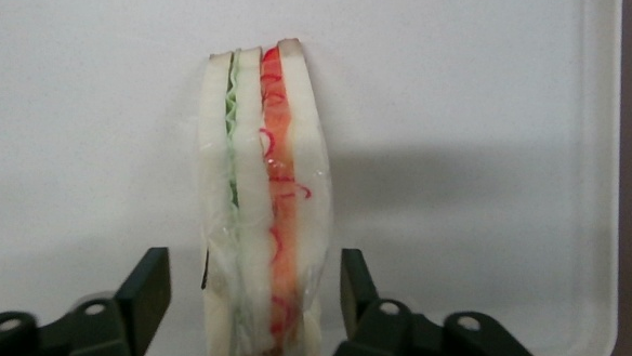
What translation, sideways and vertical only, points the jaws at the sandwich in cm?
right by 0.3 cm; up by 2.4 cm

